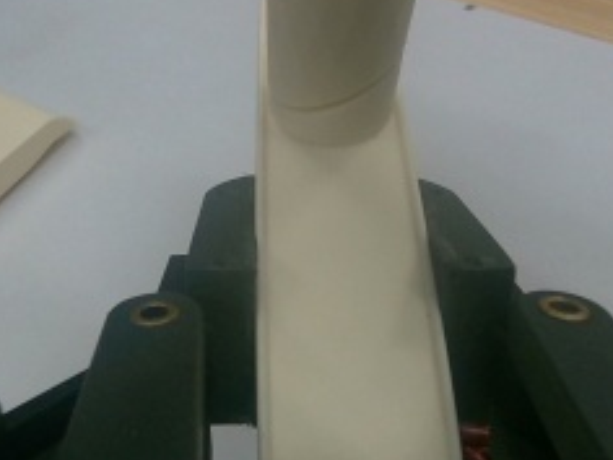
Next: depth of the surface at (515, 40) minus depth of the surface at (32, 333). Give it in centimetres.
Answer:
Taking the surface at (32, 333) as the reference, the surface at (515, 40) is farther away by 8.6 centimeters.
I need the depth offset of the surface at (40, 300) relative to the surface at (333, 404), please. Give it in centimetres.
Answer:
The surface at (40, 300) is more remote from the camera than the surface at (333, 404) by 14.1 centimeters.
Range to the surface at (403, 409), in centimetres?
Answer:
The camera depth at the surface at (403, 409) is 7.3 centimeters.
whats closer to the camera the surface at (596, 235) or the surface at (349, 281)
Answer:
Looking at the surface at (596, 235) and the surface at (349, 281), what sits nearer the lens is the surface at (349, 281).
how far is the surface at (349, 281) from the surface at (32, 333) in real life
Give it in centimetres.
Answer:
A straight line from the surface at (32, 333) to the surface at (349, 281) would be 16.7 centimeters long.
